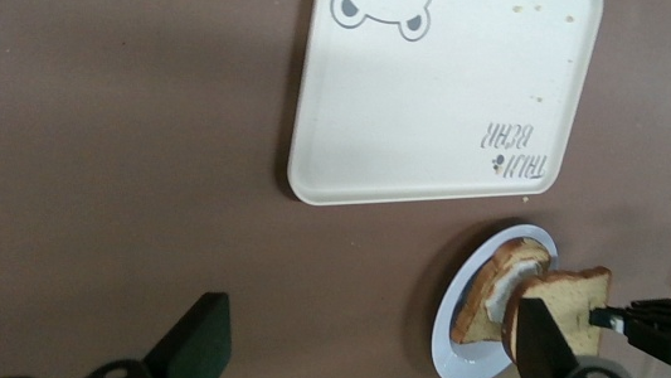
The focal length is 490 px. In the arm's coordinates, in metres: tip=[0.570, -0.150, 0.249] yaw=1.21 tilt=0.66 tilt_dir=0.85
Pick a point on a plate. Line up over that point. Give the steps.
Plate: at (450, 45)
Going straight down, the gripper lands at: (190, 142)
Error right in the picture ~ 0.247 m
Error up in the picture ~ 0.050 m
Picture right, in the arm's axes = (cos(yaw), sin(yaw)) = (cos(1.21), sin(1.21)) = (0.353, 0.936)
Picture up, in the arm's axes = (-sin(yaw), cos(yaw)) = (-0.936, 0.353)
Move = error right * picture right + error up * picture up = 0.247 * (0.353, 0.936) + 0.050 * (-0.936, 0.353) = (0.040, 0.249) m
Goal = tip + move = (0.570, -0.150) + (0.040, 0.249) = (0.610, 0.099) m
Length of the move = sqrt(0.040**2 + 0.249**2) = 0.252 m
Lined up to begin with (within 0.02 m)? 0.252 >= 0.02, so no
